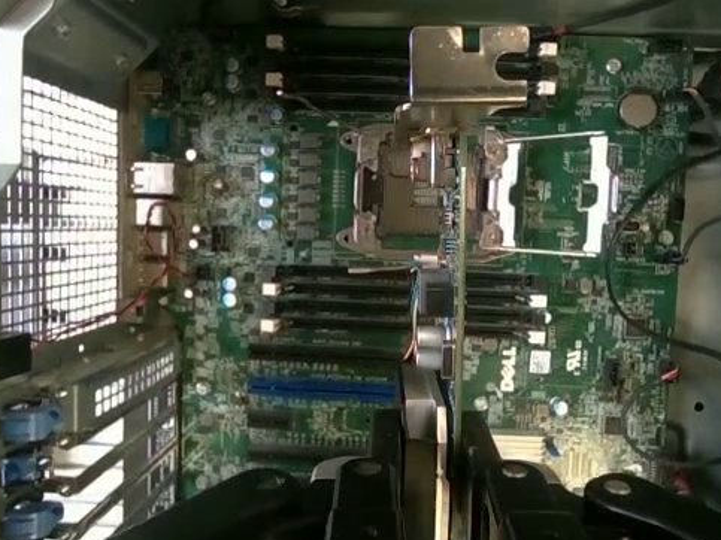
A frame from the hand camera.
The thin strip at column 442, row 351 or the spot at pixel column 475, row 397: which one is farther away from the camera?
Answer:
spot at pixel column 475, row 397
farther from camera: the spot at pixel column 100, row 415 than the spot at pixel column 615, row 261? True or false?
Answer:
False
Estimate the distance from the camera to the spot at pixel column 572, row 181. Answer in centimetres. Digits only.
Answer:
32.4
Which is further off, the spot at pixel column 23, row 105 or the spot at pixel column 488, row 249?
Answer:
spot at pixel column 488, row 249
Distance of the spot at pixel column 620, row 363 from the lens? Answer in centimetres. Digits only.
Answer:
32.7
